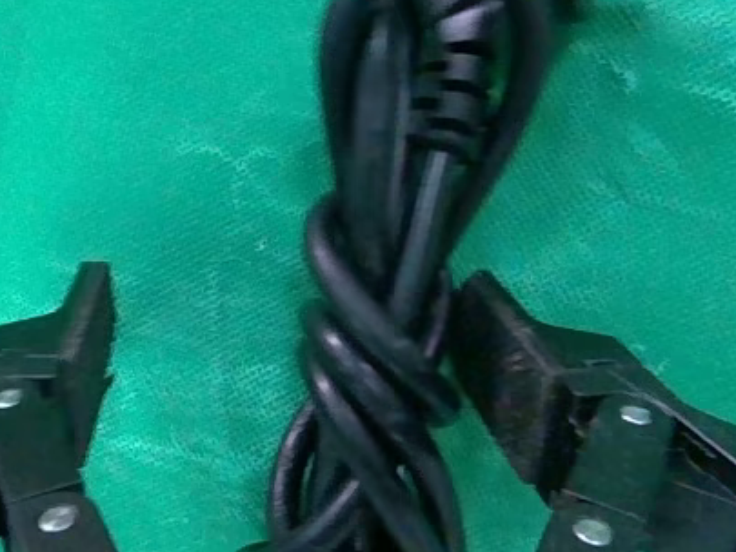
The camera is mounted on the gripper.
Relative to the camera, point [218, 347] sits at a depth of 156 mm.
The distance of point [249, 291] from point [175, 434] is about 34 mm.
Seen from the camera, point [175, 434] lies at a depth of 158 mm.
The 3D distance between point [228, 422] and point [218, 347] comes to 15 mm.
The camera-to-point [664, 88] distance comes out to 147 mm.
